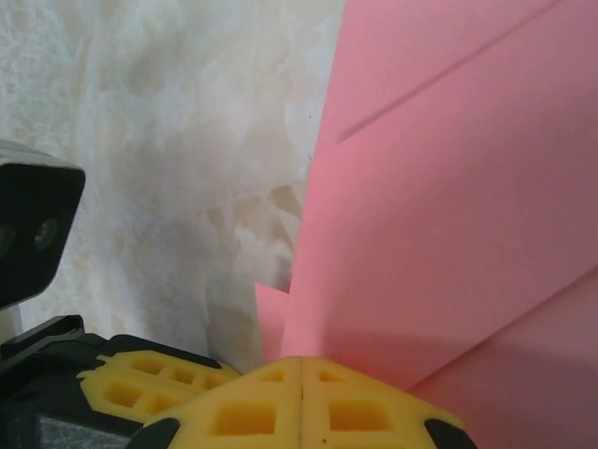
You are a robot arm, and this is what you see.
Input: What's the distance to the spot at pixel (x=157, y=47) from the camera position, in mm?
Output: 149 mm
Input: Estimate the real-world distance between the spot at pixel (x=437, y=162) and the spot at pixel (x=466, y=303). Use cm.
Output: 2.8 cm
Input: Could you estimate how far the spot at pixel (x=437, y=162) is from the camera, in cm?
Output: 7.5 cm
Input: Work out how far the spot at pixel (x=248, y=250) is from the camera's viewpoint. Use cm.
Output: 12.4 cm
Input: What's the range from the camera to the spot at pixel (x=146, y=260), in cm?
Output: 18.1 cm
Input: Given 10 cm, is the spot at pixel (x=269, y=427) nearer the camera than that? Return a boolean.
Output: true
